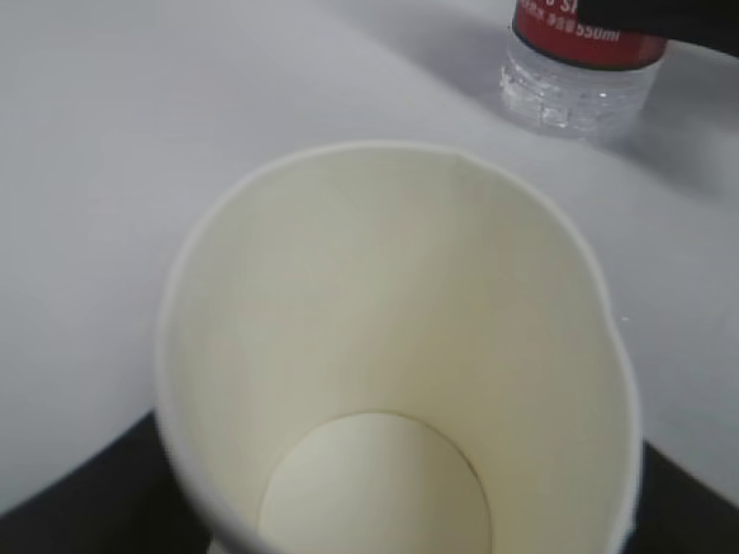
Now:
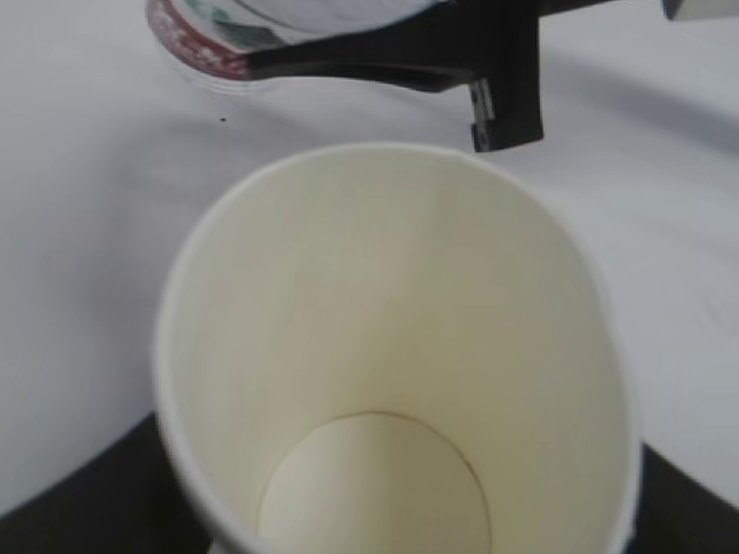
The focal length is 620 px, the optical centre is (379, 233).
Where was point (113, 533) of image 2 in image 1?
on the gripper
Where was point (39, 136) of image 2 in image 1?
[316, 64]
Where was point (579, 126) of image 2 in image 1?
out of view
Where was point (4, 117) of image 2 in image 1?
[291, 46]
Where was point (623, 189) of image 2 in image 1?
out of view
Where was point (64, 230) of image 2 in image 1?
[325, 134]
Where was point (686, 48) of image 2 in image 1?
out of view
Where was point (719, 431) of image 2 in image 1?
out of view
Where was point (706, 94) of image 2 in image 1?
out of view
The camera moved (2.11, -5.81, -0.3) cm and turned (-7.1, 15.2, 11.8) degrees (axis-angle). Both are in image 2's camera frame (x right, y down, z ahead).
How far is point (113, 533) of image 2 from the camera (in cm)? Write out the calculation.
In image 1: it moves with the camera, so can't triangulate
Estimated depth ≈ 6.8 cm
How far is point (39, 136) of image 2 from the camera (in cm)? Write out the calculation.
In image 1: (316, 64)
Lens distortion: small
With the camera's turn undone = (316, 64) rotated by (7.1, -15.2, -11.8) degrees = (88, -1)
Disparity in y = -1 − 136 = -137 px
Pixels from centre = -1 − 233 = -234 px
Depth = (focal length × move down − pixels from centre × move ahead) ÷ disparity = (620 × (-5.81) − (-234) × (-0.3)) ÷ (-137) = (-3602.2 − 70.2) ÷ (-137) = -3672.4 ÷ (-137) = 26.8 cm
